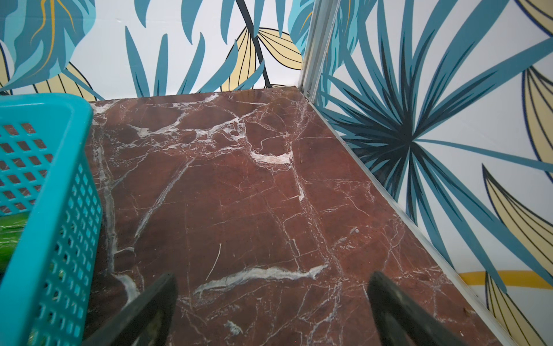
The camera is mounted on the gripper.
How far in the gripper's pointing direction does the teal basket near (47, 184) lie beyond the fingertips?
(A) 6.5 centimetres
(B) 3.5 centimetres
(B) 3.5 centimetres
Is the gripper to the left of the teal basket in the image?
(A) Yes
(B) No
(B) No
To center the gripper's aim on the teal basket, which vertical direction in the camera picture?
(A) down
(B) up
(B) up
